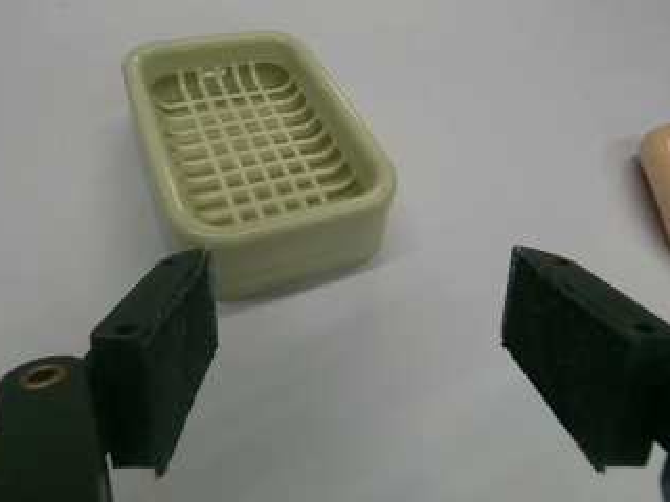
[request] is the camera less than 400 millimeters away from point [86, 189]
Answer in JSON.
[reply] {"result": true}
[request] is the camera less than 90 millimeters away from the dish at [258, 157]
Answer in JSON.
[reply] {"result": false}
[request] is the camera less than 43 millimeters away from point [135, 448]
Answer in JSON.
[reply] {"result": false}
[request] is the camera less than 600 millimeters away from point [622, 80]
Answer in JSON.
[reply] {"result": true}
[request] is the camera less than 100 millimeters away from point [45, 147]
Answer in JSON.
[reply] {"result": false}
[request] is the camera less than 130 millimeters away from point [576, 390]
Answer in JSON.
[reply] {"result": true}
